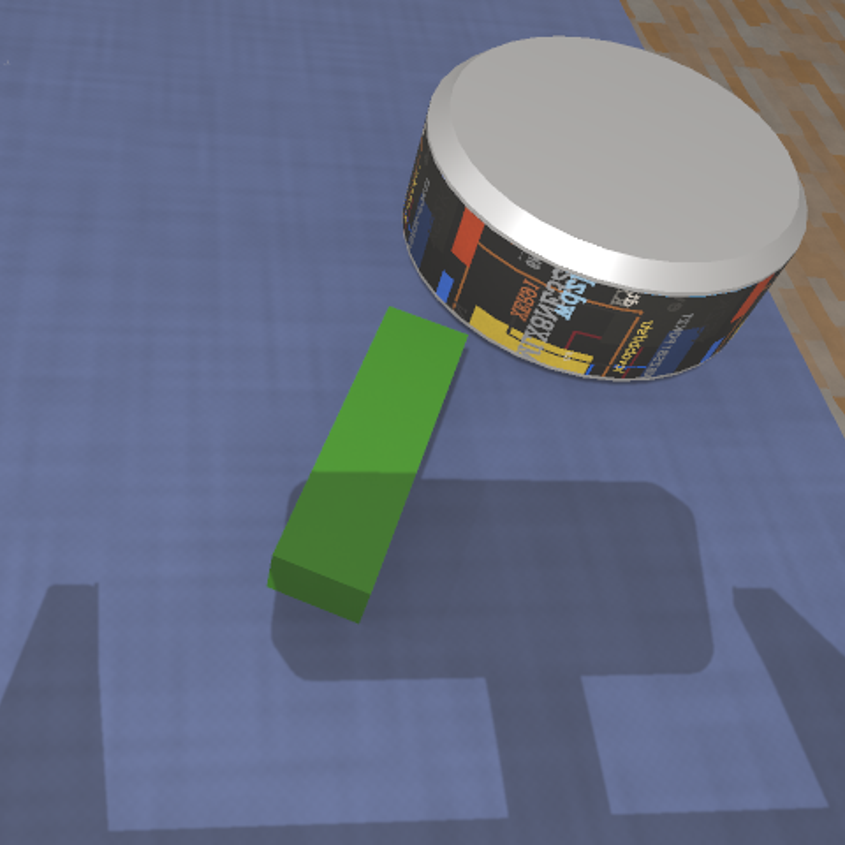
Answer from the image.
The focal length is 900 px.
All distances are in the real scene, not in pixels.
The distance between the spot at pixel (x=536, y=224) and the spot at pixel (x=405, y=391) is 4.1 centimeters.
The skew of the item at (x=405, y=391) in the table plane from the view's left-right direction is 73°.
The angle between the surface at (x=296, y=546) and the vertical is 90°.
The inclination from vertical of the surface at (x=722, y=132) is 90°.
